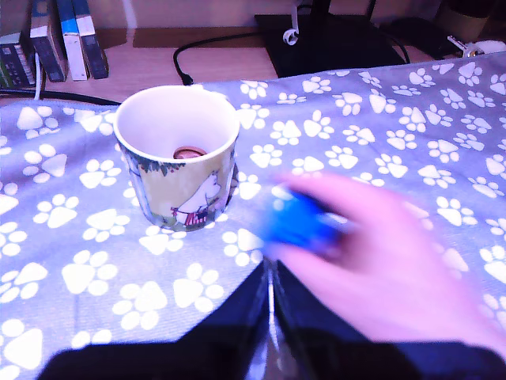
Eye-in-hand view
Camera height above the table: 22.9 cm
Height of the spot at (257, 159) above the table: 0.0 cm
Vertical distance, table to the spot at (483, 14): 3.6 cm
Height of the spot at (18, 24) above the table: 5.7 cm
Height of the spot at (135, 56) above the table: 0.0 cm
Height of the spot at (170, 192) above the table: 5.0 cm
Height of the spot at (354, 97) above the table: 1.6 cm
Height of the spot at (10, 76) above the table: 2.2 cm
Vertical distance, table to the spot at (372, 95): 1.7 cm
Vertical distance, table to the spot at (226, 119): 7.1 cm
